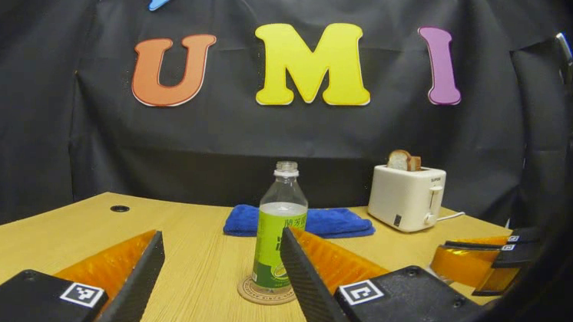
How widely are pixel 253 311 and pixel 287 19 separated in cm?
78.9

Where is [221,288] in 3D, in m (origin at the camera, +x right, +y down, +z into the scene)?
(-0.068, 0.186, 0.265)

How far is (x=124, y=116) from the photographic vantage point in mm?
634

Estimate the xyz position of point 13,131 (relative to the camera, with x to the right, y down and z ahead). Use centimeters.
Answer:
(-81.6, -7.0, 39.0)

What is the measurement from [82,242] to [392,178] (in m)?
0.65

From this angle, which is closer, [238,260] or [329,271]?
[329,271]

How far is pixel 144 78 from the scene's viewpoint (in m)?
0.64

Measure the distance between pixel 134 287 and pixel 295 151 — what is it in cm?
58.1

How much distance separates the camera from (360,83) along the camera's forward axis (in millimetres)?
652

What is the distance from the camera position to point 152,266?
0.11 meters

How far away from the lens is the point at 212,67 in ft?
2.13

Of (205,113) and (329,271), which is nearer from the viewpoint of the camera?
(329,271)

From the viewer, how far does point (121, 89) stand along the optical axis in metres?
0.63

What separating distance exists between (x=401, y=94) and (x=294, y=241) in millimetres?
679

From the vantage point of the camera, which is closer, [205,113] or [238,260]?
[238,260]

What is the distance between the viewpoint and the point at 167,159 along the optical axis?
0.65 metres

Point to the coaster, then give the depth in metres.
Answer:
(264, 295), 0.254 metres

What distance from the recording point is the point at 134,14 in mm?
634
